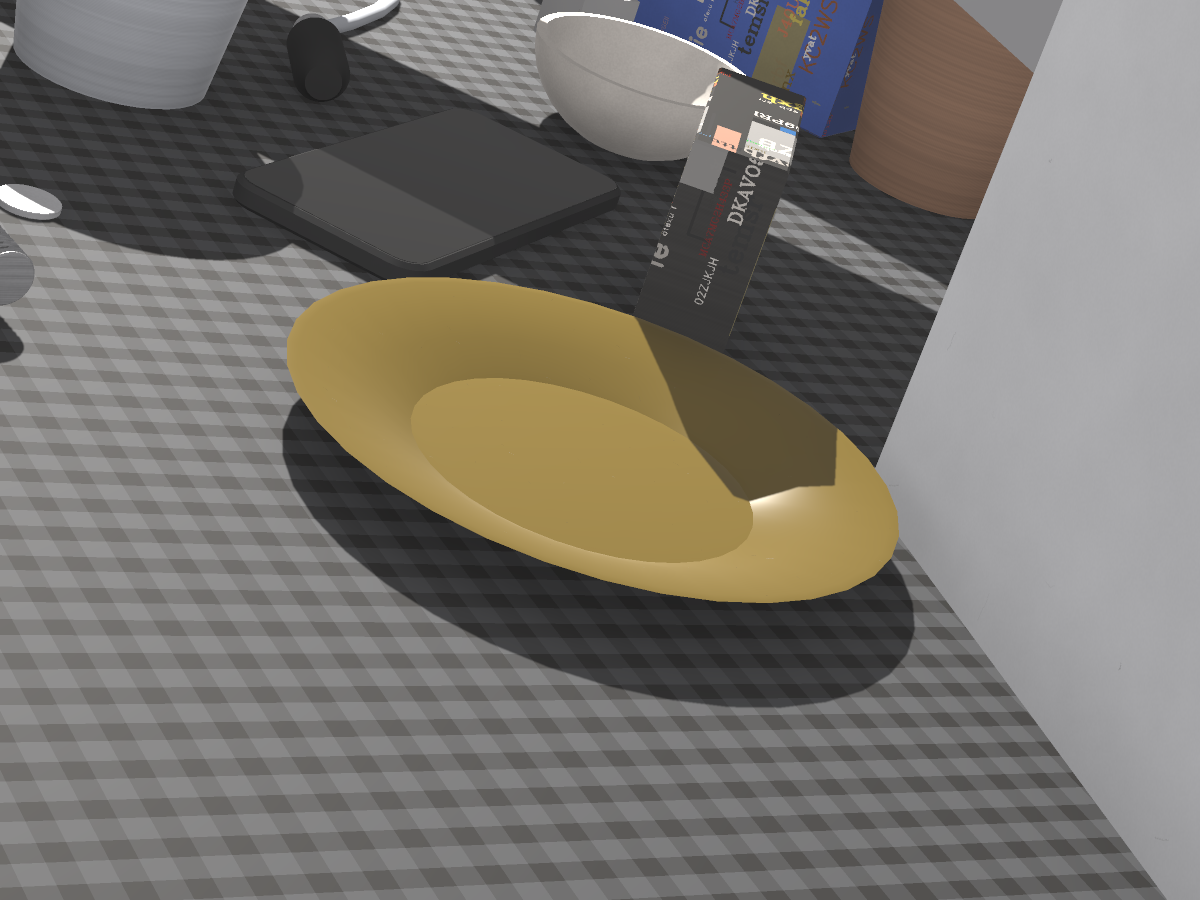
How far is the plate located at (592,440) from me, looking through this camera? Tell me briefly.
0.758 meters, roughly.
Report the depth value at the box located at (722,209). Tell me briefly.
Approximately 0.798 meters.
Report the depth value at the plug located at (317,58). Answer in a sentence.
That's 0.926 meters.
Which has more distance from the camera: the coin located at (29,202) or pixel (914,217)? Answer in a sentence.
Pixel (914,217) is the more distant one.
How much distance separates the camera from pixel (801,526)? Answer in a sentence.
It's 0.737 meters away.
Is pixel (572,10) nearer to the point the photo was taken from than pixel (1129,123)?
no
